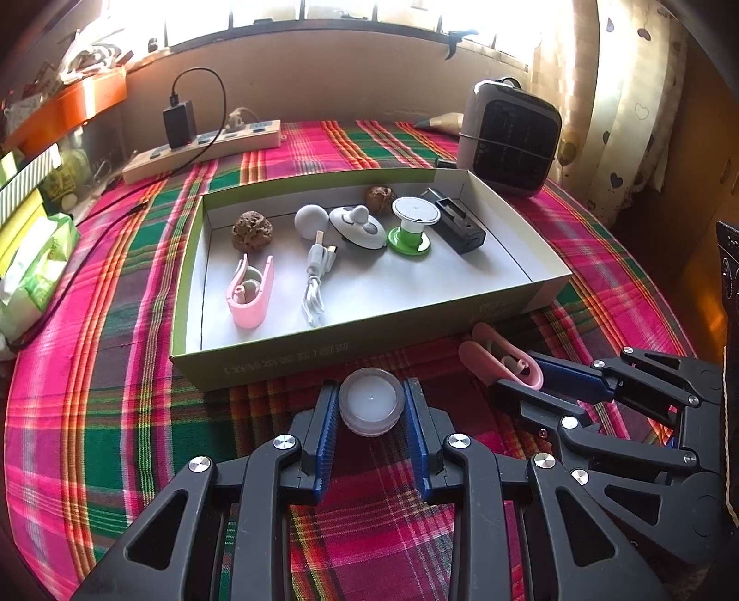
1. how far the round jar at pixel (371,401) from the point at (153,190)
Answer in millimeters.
Looks like 367 mm.
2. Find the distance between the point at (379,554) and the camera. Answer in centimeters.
Roughly 9.1 cm from the viewpoint.
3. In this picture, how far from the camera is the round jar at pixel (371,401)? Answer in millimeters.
It's 110 mm away.
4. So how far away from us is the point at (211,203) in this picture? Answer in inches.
7.3 in, roughly.
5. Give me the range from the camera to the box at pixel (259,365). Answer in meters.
0.122 m, roughly.
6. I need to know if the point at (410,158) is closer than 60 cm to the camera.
yes
